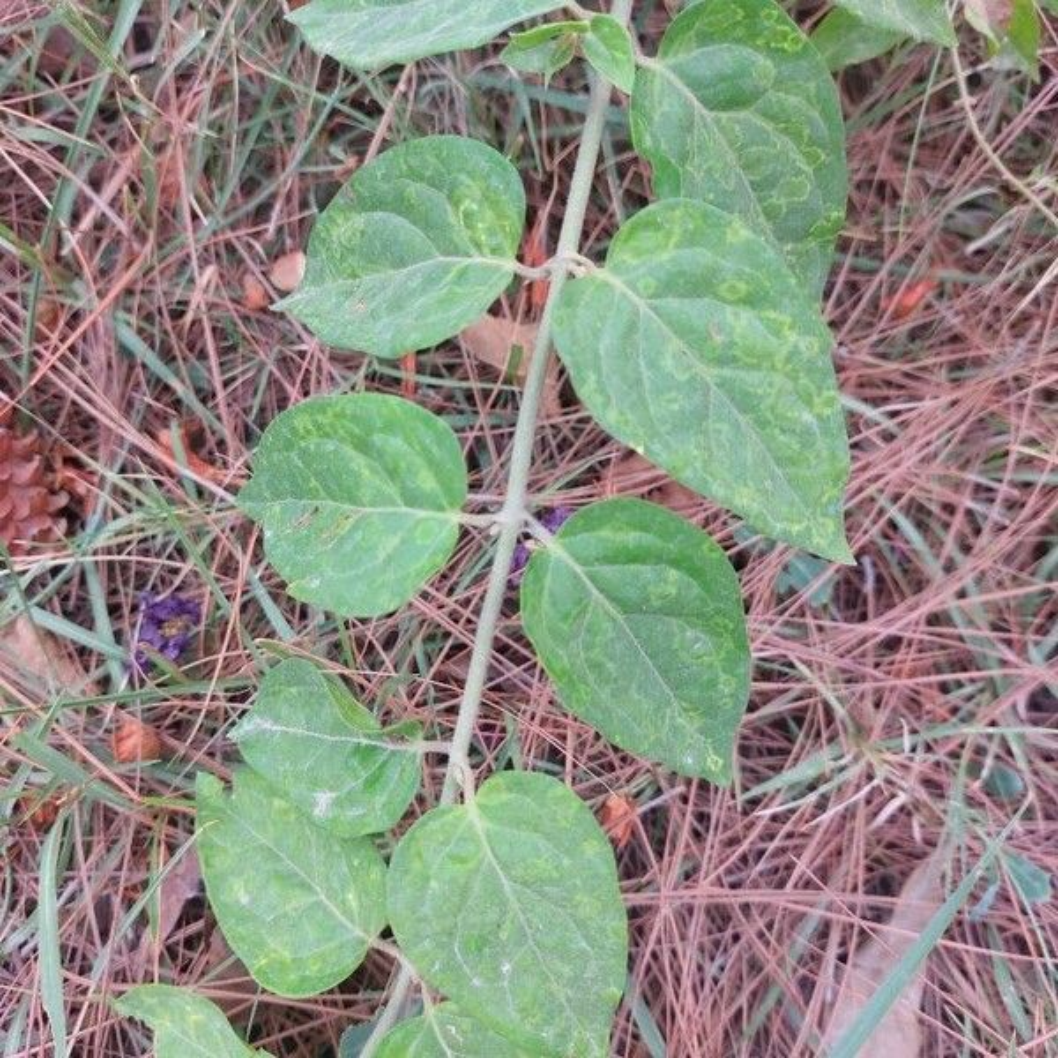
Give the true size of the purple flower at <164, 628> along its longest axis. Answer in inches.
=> 0.8 inches
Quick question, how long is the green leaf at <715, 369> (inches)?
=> 2.8 inches
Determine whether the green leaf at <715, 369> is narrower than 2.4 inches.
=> yes
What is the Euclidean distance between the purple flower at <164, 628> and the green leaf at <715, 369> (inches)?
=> 6.5 inches
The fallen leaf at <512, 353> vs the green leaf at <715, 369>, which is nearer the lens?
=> the green leaf
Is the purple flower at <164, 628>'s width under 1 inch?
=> yes
